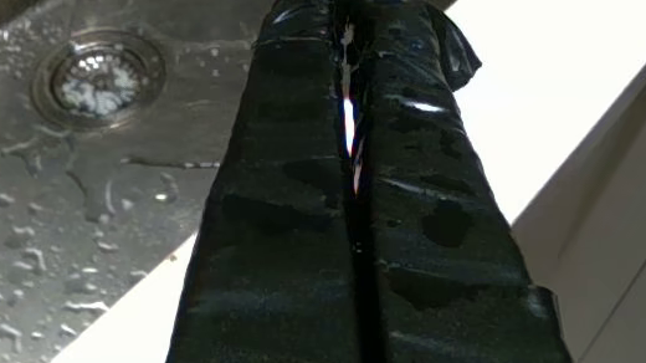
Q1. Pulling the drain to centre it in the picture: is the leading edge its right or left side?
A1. right

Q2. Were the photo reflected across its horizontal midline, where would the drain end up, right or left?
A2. left

